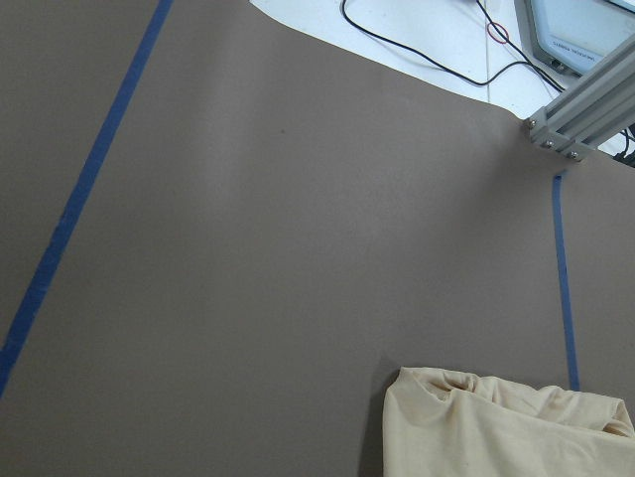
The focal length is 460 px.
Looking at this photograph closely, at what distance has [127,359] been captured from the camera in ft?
0.888

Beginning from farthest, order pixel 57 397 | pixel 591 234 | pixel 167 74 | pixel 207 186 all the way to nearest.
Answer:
1. pixel 591 234
2. pixel 167 74
3. pixel 207 186
4. pixel 57 397

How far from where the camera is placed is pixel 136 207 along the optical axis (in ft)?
1.010

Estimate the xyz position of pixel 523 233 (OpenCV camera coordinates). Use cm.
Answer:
(18.7, -0.7, 42.0)

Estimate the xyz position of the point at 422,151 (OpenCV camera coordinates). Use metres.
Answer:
(0.094, -0.081, 0.416)

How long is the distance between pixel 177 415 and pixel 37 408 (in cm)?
7.3

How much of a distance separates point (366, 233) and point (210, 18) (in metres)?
0.226

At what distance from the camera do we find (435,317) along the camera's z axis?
0.354m

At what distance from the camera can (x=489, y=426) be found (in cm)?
33.1

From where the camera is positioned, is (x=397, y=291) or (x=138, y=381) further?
(x=397, y=291)

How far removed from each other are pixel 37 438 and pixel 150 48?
28.2 cm

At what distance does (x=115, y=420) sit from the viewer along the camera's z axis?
0.257 metres

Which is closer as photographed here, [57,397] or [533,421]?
[57,397]

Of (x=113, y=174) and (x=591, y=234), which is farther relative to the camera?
(x=591, y=234)

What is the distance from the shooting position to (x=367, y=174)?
38.5 cm

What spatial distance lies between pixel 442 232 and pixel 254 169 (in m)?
0.164

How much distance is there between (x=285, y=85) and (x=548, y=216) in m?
0.274

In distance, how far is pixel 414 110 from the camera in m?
0.433

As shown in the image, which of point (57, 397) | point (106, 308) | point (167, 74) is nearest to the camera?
point (57, 397)

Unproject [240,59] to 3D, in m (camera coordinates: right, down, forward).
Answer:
(-0.065, -0.152, 0.387)

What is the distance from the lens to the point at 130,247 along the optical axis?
29.6cm

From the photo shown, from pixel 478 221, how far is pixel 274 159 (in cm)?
18.8

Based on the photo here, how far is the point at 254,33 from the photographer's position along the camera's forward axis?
0.403m
